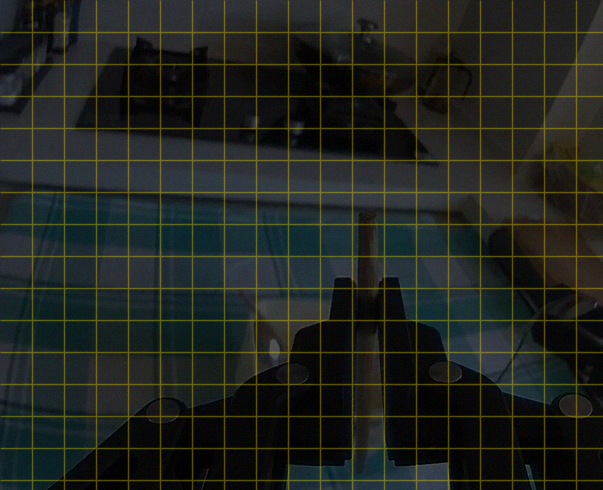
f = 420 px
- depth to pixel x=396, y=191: 779 millimetres
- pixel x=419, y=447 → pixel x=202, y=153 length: 664 millimetres
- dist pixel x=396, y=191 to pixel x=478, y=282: 230 millimetres
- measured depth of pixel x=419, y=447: 81 millimetres
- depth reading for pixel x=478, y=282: 708 millimetres
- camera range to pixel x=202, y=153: 686 millimetres
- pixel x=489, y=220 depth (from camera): 784 millimetres
